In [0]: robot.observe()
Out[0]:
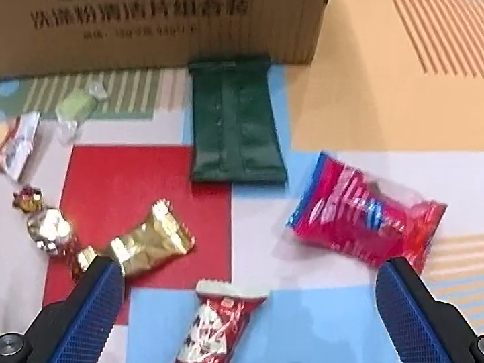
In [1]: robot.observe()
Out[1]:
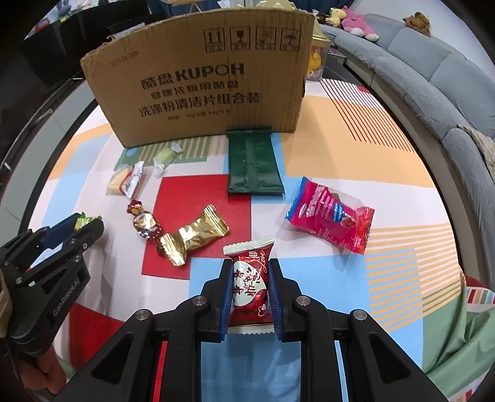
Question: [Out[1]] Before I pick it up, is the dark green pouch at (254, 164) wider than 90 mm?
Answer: no

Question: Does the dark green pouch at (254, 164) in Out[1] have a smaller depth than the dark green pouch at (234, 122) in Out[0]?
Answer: yes

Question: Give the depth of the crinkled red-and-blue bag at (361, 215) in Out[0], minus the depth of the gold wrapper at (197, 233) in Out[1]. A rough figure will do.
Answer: 35 mm

